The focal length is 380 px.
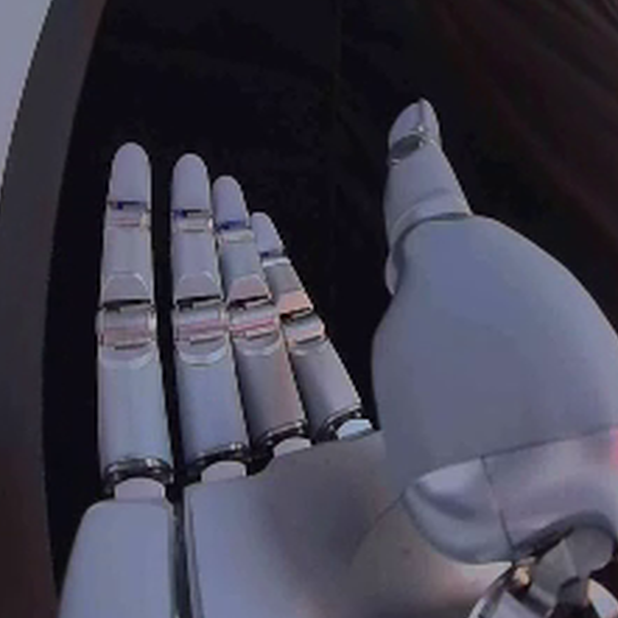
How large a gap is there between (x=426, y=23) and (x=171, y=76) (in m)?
0.547

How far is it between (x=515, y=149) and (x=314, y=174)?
487 millimetres

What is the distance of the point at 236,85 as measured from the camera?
1.999 feet

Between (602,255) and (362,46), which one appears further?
(602,255)

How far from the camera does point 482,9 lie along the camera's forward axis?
745 mm

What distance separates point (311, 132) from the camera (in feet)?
2.088

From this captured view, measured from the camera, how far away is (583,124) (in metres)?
0.811

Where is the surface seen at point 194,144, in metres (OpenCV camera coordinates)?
(-0.193, -0.208, 0.584)

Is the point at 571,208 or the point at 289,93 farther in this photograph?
the point at 571,208

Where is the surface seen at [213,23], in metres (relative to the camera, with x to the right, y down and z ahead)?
(-0.189, -0.405, 0.603)

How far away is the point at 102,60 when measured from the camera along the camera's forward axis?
1.819 feet

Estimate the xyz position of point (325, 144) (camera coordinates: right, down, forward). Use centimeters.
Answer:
(2.6, -23.2, 64.1)

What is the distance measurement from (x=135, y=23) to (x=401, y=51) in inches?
20.83

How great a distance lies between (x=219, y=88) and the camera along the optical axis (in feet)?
1.977

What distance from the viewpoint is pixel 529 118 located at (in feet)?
2.496

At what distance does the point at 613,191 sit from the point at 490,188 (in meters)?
0.497

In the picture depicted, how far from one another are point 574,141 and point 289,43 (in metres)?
0.770

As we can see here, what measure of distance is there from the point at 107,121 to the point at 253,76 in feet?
0.855

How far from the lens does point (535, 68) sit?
0.777 meters

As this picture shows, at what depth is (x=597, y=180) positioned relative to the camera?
2.662 feet
